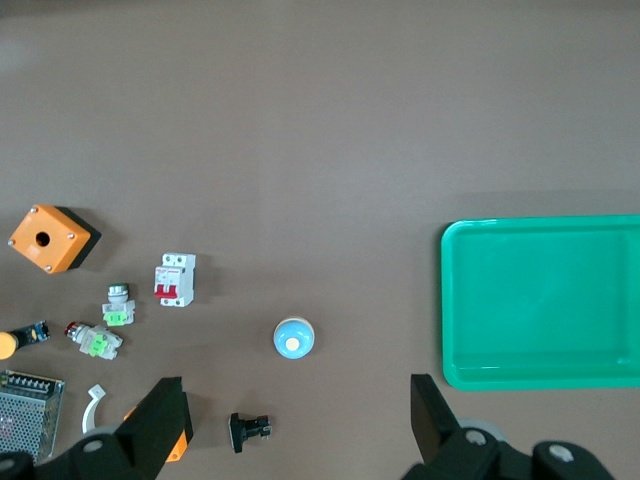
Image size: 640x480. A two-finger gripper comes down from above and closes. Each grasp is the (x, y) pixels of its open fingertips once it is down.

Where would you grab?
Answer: [[224, 416], [276, 434]]

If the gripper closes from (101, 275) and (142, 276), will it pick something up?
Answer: No

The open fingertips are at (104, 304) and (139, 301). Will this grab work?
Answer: Yes

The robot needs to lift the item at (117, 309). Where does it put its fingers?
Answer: [[118, 276], [126, 328]]

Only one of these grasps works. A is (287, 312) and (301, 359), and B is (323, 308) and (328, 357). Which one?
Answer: A

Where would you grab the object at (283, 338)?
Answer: [[269, 328], [319, 342]]

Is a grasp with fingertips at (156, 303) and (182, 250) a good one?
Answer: Yes

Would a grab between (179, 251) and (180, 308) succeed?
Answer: Yes

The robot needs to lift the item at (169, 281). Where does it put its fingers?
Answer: [[154, 281], [195, 278]]

